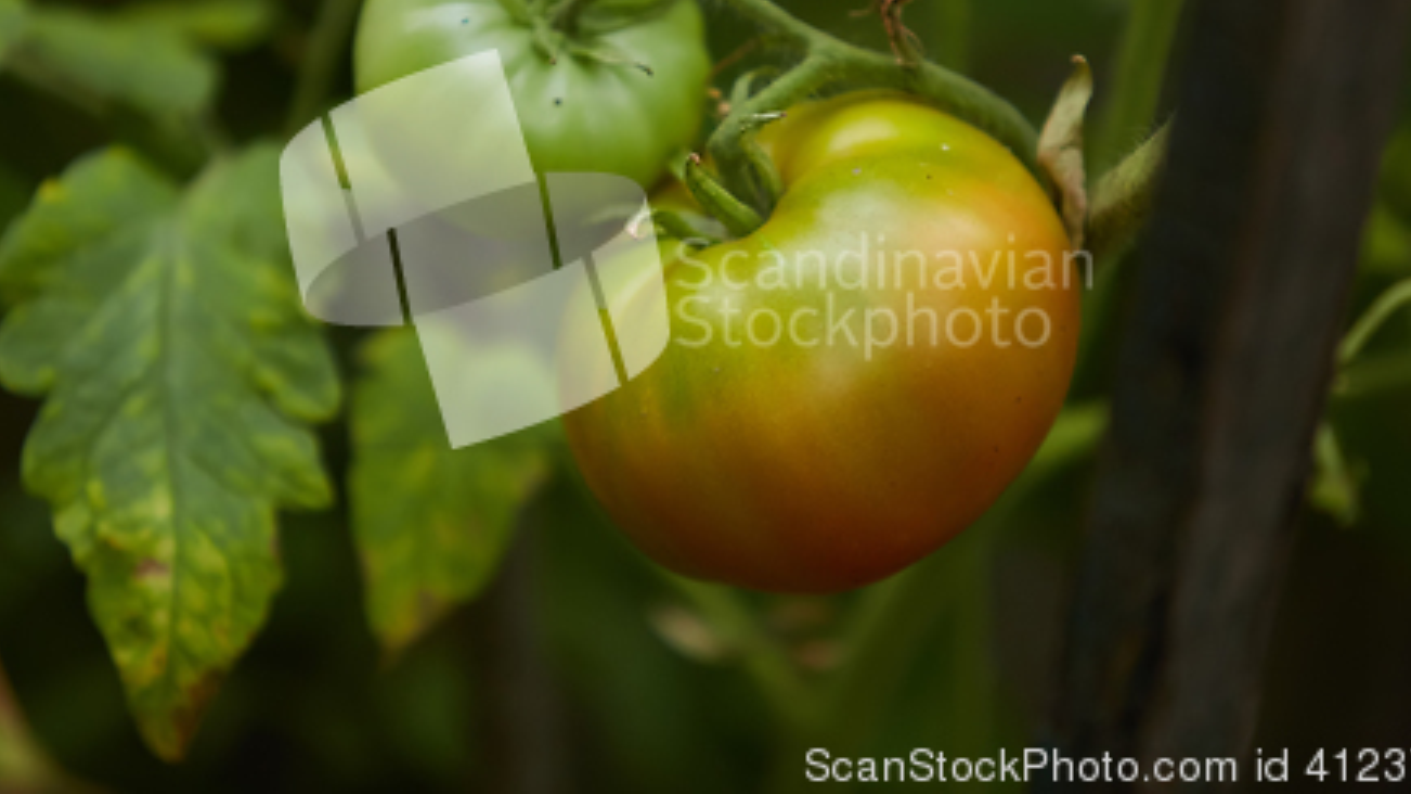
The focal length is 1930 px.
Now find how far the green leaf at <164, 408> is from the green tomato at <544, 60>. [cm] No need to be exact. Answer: 10 cm
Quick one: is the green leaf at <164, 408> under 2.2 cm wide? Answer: nope
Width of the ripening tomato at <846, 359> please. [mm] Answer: 79 mm
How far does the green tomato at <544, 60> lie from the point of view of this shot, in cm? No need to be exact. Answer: 31 cm
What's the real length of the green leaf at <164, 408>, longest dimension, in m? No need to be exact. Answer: 0.11 m
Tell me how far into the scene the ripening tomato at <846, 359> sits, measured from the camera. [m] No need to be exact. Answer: 0.28 m
